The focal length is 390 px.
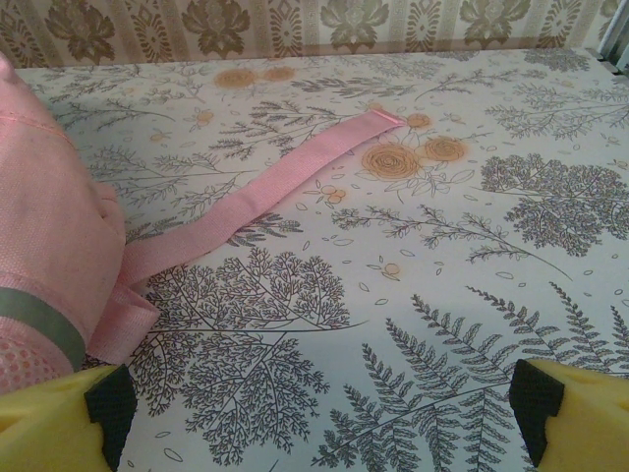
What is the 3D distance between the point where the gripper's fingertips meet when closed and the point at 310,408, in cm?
7.7

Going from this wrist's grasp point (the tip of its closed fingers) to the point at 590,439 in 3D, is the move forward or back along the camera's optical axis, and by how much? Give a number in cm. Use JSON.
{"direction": "back", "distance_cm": 2.5}

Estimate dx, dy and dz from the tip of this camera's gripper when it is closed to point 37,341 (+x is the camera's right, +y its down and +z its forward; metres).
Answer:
(-0.085, -0.004, 0.020)

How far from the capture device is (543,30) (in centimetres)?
40.2

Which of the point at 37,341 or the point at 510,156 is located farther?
the point at 510,156

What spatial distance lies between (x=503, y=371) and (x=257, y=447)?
0.362 feet

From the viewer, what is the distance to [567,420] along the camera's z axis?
2.94 inches

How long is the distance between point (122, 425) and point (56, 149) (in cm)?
12.1

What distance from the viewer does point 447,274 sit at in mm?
203

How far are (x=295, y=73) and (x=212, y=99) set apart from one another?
0.083 metres

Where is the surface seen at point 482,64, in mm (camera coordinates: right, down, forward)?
(156, -162, 360)

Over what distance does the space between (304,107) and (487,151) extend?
0.485ft

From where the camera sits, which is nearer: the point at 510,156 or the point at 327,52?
the point at 510,156

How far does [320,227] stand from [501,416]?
0.428ft

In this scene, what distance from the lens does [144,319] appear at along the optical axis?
170 mm

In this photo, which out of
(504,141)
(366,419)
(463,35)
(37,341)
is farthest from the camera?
(463,35)

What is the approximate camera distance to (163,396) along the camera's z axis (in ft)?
0.544

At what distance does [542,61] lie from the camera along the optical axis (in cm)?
36.0

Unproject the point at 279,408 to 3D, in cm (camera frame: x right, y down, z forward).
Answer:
(-1.6, 7.3, 16.1)

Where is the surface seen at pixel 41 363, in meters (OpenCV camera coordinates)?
(-0.083, 0.038, 0.114)

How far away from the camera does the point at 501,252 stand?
21.2cm

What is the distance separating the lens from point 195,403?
164mm

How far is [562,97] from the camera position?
1.037 ft

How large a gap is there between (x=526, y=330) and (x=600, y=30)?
1.303ft

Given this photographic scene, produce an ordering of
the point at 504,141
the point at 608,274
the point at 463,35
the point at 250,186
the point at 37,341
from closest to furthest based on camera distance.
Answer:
1. the point at 37,341
2. the point at 608,274
3. the point at 250,186
4. the point at 504,141
5. the point at 463,35

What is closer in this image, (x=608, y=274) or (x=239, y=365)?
(x=239, y=365)

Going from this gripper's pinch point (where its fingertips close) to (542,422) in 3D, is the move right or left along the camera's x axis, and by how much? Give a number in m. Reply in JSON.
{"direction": "right", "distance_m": 0.048}
